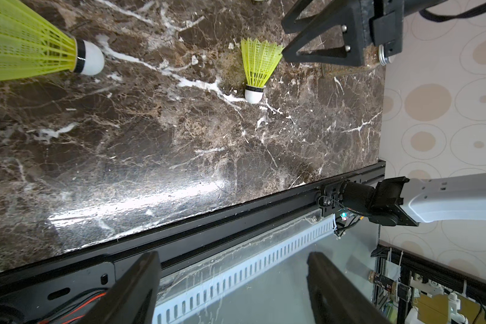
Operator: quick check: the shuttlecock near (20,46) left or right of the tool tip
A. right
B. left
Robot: B
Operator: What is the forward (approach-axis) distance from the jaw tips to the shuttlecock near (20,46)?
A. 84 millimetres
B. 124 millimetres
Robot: A
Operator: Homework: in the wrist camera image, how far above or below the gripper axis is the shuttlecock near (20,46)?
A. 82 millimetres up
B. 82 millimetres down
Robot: A
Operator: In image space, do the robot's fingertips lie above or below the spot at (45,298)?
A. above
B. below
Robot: A
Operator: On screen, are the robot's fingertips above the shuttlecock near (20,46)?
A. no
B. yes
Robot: A
